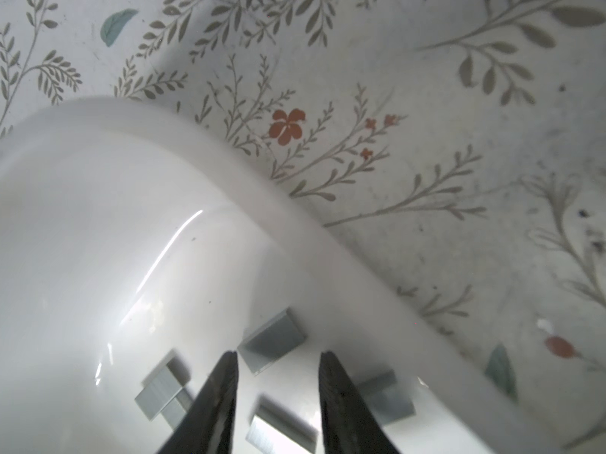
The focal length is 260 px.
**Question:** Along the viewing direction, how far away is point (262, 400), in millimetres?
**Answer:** 109 millimetres

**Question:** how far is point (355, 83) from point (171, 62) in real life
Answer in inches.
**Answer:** 3.2 inches

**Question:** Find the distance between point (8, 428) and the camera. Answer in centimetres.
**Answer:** 9.0 centimetres

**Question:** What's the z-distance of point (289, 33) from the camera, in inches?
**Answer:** 3.9 inches

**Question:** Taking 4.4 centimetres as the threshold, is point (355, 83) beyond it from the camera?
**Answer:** yes

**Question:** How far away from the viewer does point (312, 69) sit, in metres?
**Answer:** 0.099 metres

